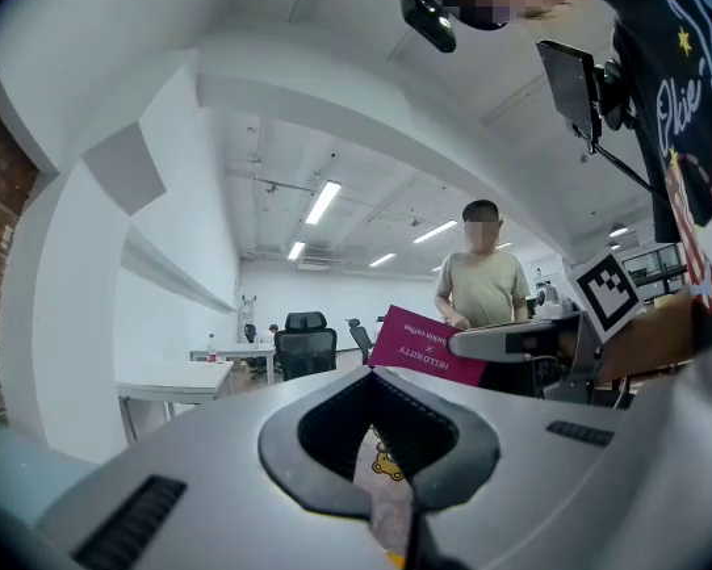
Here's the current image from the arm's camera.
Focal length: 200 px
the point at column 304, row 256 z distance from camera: 17.6 ft
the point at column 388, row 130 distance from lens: 3.2 ft
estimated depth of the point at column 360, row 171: 9.4 ft
